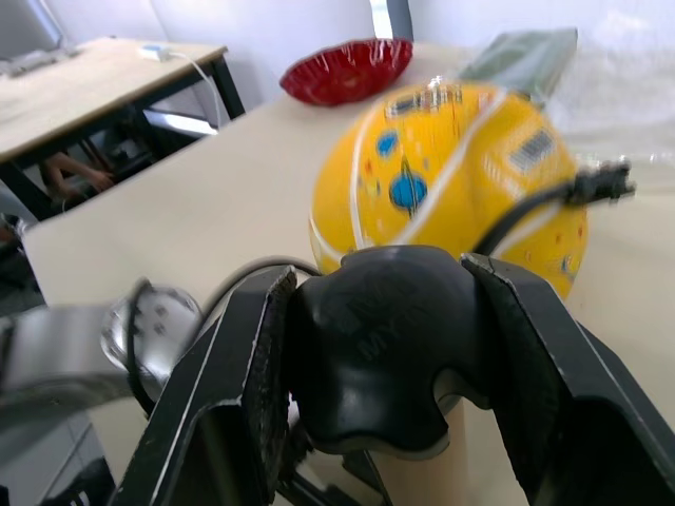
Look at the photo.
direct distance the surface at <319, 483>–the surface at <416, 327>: 8.4 in
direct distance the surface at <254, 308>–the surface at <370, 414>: 1.0 in
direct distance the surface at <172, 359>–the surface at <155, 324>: 1.0 in
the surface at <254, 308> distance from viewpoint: 2.9 in
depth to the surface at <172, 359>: 9.2 in
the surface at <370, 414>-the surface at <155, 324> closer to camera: the surface at <370, 414>
